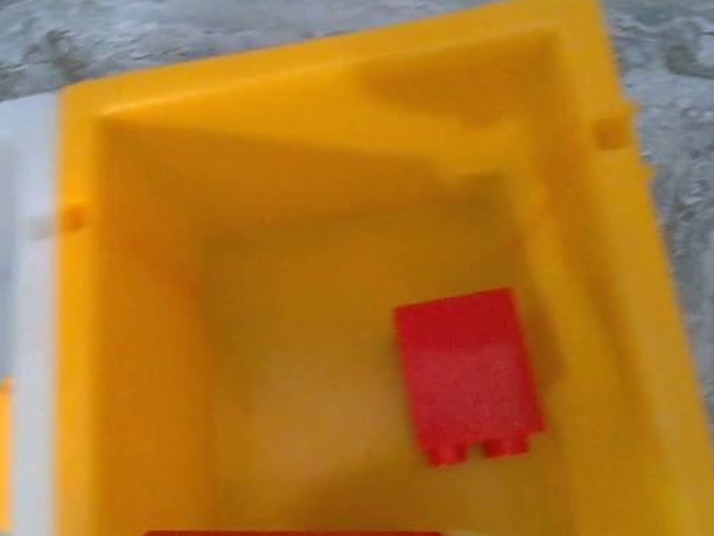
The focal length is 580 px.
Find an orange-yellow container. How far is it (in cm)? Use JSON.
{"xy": [258, 201], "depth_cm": 17.7}
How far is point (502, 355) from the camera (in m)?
0.147
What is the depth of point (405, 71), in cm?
12.8
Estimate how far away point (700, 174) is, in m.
0.180
